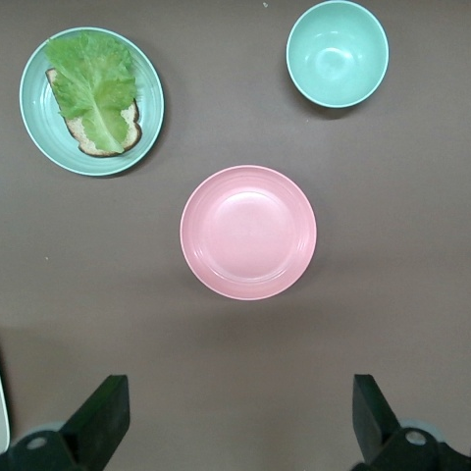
(1) distance from camera to the pink plate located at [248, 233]? Tell me briefly.
Solution: Maybe 57.6cm.
(2) To line the tool tip up with the pink plate, do you move up or down in the image? Tell me briefly.
Solution: Up.
